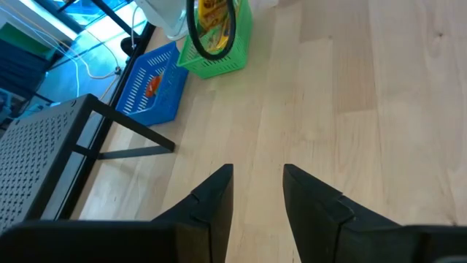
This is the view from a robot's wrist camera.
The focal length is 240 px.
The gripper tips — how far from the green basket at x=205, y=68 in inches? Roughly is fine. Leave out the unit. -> 13
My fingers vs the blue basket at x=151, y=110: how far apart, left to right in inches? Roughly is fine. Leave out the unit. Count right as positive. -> -6
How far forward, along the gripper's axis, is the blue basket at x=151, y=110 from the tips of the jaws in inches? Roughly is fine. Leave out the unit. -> 11
